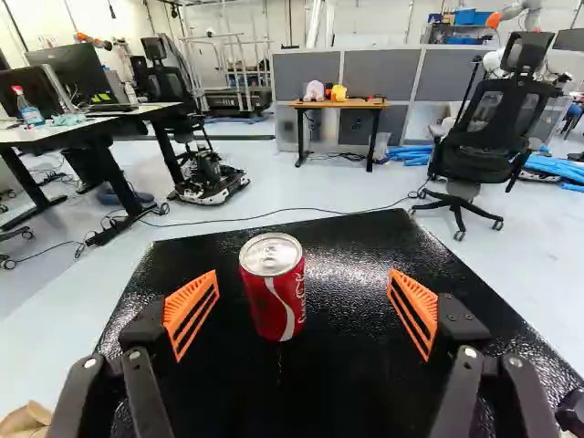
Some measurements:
> Looking at the silver lid, how wide is it?
approximately 51 mm
